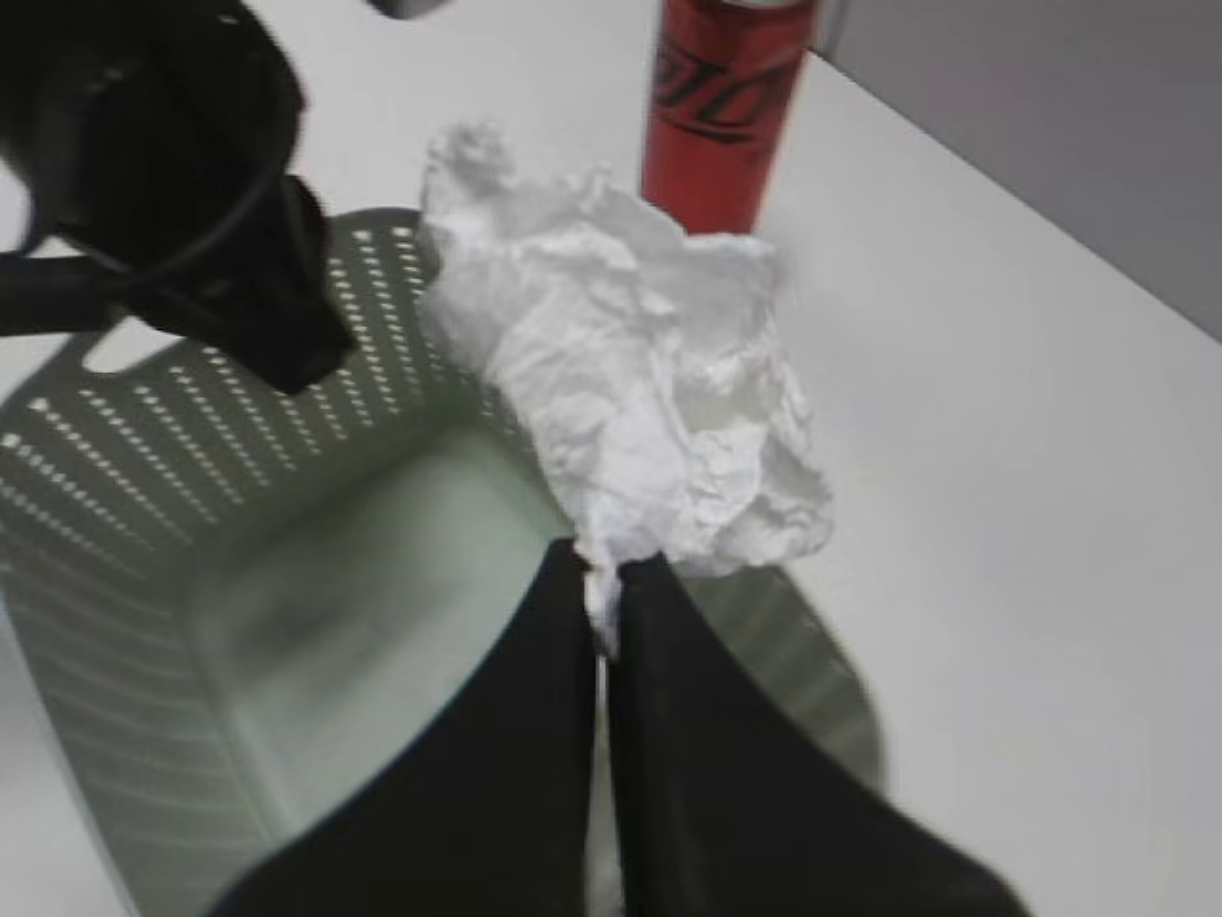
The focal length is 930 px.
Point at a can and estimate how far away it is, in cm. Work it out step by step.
Position in the image: (737, 106)
Edge pixels: (650, 103), (785, 120)
Size in pixels = √((785 - 650)² + (120 - 103)²) = 136 px
Actual size ≈ 4.5 cm
Depth = focal length · actual size / size in pixels = 930 · 4.5 / 136 = 30.8 cm
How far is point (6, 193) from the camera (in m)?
0.42
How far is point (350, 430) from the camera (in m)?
0.33
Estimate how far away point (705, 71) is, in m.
0.29
